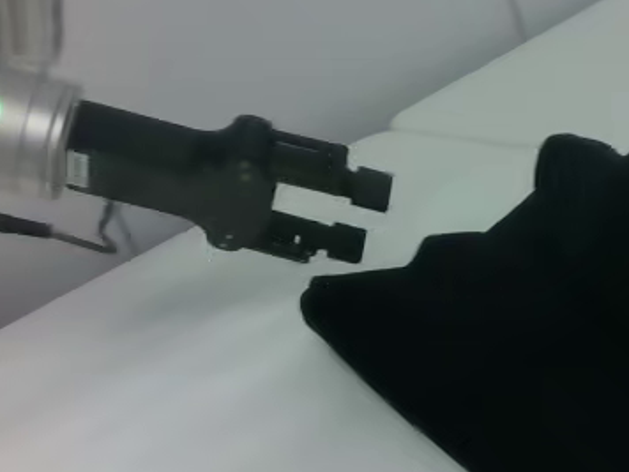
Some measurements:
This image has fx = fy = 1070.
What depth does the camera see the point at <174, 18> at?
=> Around 83.6 cm.
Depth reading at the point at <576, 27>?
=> Around 92.3 cm.
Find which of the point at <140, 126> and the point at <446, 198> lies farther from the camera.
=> The point at <446, 198>.
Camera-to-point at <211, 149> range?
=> Around 51.7 cm.
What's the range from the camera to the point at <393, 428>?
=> Around 44.7 cm.
